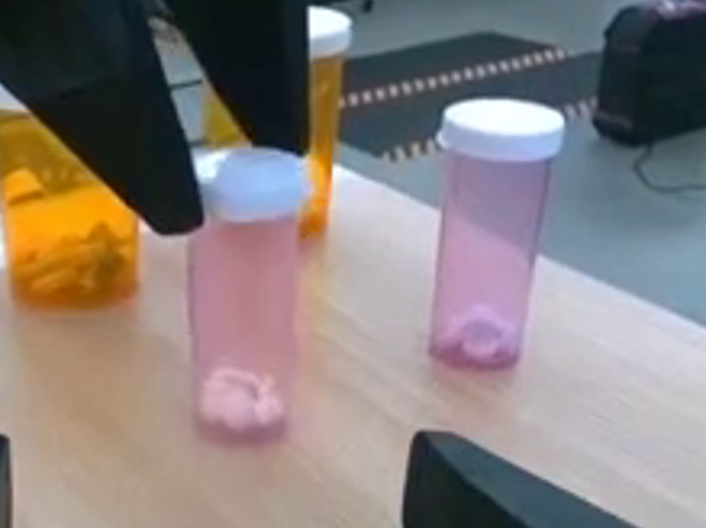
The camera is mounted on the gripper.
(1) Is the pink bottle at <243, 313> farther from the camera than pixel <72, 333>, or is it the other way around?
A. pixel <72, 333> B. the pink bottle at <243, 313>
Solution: A
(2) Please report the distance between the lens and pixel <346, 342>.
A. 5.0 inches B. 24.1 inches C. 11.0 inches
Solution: C
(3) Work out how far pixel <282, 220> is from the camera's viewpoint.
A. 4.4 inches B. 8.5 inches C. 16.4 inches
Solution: B
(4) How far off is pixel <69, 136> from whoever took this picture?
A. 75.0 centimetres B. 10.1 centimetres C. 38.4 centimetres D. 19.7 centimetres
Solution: D
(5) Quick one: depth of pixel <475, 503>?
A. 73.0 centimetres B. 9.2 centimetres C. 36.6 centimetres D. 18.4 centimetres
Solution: B
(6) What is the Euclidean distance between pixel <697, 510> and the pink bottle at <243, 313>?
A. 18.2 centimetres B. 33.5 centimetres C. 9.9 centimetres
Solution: C
